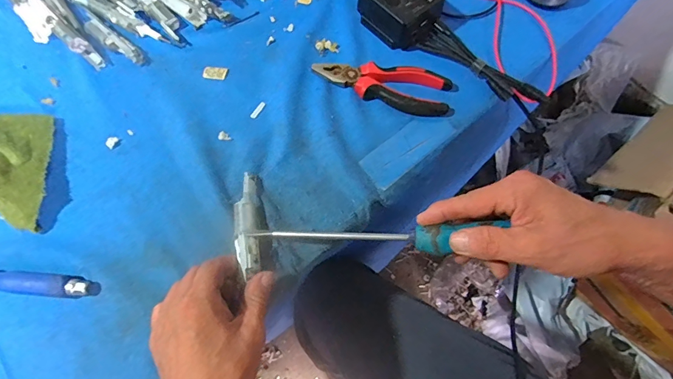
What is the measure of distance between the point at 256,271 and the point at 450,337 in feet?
0.825

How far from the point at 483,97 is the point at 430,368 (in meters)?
0.311

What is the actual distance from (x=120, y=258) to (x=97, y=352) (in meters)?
0.079

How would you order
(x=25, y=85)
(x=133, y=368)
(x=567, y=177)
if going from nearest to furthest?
(x=133, y=368)
(x=25, y=85)
(x=567, y=177)

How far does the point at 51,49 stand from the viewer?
0.460 metres

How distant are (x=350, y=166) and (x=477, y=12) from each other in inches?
11.15

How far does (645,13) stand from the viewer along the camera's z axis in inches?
29.55

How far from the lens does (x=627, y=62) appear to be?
84.6 cm

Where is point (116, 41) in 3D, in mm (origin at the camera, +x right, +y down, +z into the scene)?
(-250, -169, 455)

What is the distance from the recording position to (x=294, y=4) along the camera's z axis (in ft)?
1.653

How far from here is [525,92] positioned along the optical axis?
451mm

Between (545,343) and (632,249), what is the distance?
686 mm

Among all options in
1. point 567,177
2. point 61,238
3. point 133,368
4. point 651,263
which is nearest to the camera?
point 651,263

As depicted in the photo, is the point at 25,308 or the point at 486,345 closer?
the point at 25,308

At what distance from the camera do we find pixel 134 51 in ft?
1.501

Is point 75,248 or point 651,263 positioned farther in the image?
point 75,248

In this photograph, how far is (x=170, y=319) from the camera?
30.3 centimetres

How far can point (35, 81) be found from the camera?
448 millimetres

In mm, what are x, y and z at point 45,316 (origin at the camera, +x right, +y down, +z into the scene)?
(-248, 107, 353)

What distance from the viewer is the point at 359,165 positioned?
41.8cm

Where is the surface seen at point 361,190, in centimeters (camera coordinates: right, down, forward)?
(2.5, 0.0, 40.2)

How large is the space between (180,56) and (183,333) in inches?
12.57
